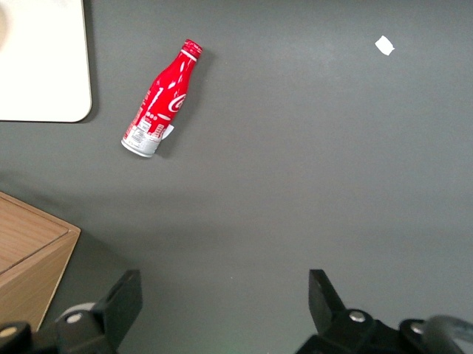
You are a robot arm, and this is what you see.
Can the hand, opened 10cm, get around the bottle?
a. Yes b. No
a.
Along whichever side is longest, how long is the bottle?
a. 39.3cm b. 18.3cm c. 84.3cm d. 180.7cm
b.
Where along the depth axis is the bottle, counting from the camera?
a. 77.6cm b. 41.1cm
b.
